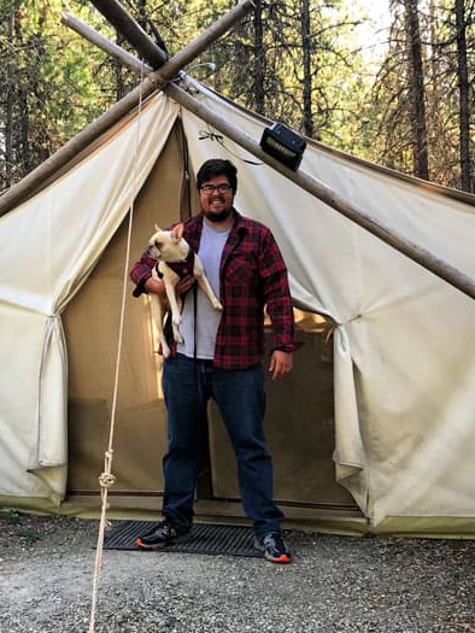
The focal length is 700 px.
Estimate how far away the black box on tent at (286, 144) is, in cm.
331.6
